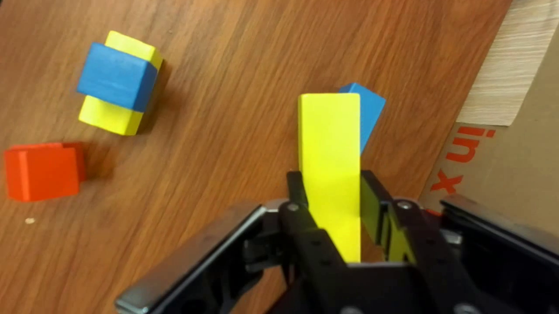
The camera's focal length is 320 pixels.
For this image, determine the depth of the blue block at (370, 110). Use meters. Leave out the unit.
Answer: 0.226
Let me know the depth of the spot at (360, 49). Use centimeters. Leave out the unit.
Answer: 24.8
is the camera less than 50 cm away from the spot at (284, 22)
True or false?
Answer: true
